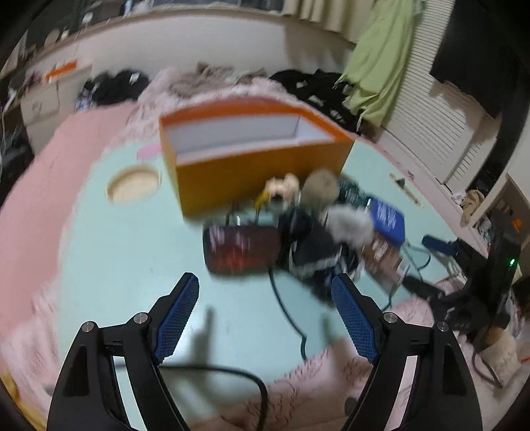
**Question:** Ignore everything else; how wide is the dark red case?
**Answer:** 5.7 cm

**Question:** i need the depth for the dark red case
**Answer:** 14.2 cm

